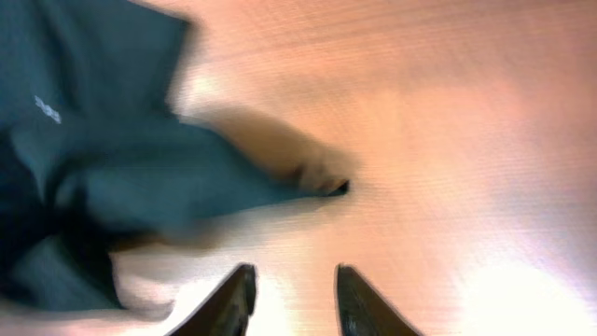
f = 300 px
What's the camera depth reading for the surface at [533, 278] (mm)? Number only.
246
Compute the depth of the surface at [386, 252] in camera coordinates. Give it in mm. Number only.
262
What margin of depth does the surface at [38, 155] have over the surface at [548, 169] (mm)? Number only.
54
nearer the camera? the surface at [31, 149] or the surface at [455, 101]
surface at [455, 101]
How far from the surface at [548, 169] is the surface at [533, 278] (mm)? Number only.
90
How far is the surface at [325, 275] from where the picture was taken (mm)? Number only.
272
